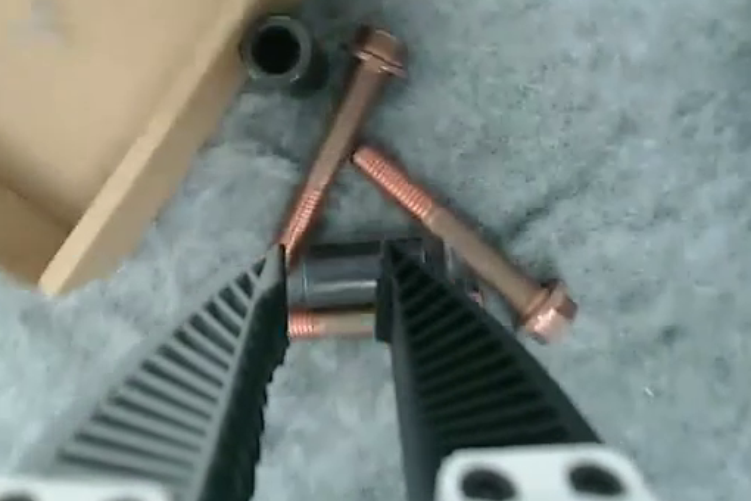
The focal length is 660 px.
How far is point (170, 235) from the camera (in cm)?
20.9
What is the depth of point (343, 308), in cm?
19.9
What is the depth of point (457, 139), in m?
0.200
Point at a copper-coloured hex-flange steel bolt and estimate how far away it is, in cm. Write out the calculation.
Pixel: (545, 310)
Endpoints: (387, 156), (565, 328)
Span in the image = sqrt((565 - 387)^2 + (328 - 156)^2) = 248 px
Real span: about 7.2 cm
Distance = focal length * real span / span in the image = 660 * 7.2 / 248 = 19.2 cm
